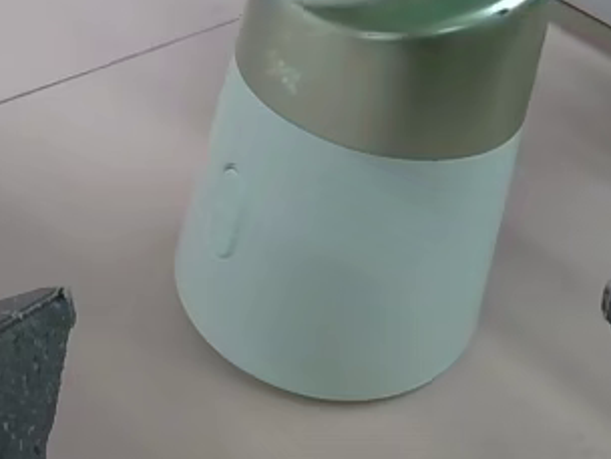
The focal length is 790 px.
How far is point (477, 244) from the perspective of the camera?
0.178 m

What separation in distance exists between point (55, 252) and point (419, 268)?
94mm

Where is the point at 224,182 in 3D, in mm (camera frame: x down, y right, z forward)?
(-11, -18, 175)

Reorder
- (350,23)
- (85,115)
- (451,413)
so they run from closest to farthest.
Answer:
(350,23) → (451,413) → (85,115)

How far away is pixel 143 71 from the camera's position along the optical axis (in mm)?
274

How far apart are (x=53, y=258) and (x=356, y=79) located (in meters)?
0.097

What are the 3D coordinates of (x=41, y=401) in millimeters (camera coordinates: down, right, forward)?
(19, -30, 89)

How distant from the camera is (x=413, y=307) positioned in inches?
6.92

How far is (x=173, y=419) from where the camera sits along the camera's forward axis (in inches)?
6.74

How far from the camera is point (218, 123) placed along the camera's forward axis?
0.180m

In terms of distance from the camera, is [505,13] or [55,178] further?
[55,178]

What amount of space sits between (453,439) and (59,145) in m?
0.141

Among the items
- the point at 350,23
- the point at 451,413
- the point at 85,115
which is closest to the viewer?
the point at 350,23

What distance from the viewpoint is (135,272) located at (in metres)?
0.202

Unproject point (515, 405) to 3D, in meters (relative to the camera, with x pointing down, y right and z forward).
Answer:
(0.042, 0.051, 0.190)

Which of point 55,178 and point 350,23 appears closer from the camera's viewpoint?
point 350,23

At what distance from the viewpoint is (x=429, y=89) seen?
0.149m

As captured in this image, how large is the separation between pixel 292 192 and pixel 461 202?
0.035m

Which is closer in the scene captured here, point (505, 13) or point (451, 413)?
point (505, 13)

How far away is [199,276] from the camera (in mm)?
187

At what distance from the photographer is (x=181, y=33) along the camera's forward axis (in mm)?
297

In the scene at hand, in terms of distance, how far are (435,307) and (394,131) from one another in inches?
1.82

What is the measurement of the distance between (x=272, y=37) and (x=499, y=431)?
0.339ft
